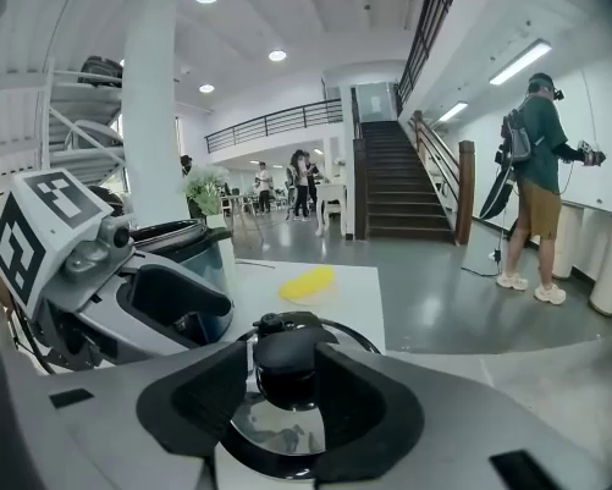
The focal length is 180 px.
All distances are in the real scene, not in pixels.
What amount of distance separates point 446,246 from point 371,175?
194.3 cm

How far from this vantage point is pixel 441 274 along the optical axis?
4.874ft

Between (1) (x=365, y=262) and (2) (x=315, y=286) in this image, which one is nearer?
(2) (x=315, y=286)

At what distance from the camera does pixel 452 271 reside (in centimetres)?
149.7

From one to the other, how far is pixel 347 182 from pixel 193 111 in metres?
7.387

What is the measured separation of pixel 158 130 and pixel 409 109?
16.531ft

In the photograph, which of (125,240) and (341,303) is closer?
(125,240)

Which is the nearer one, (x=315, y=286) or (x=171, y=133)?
(x=315, y=286)

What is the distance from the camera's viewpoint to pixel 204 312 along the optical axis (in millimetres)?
168

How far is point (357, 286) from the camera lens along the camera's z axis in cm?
49.3

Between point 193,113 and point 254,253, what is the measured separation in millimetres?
7243

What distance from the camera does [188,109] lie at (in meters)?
5.452

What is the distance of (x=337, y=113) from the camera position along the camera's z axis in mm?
5607

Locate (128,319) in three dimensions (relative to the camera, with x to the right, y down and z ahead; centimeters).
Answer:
(-11.1, 4.7, 8.0)

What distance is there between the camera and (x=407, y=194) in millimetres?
2871

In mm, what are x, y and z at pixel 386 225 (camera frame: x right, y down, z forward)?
(1145, -280, 2572)

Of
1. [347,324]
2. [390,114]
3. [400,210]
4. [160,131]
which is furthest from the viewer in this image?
[390,114]

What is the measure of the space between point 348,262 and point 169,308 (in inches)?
74.44

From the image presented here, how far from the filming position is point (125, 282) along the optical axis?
0.099m

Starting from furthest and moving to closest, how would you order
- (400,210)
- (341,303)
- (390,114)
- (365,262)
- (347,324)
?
(390,114) → (400,210) → (365,262) → (341,303) → (347,324)

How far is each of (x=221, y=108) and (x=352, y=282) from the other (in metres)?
8.521

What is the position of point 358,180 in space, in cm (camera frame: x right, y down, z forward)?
(67.3, -81.8, 228.9)

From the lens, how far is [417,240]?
7.542 ft
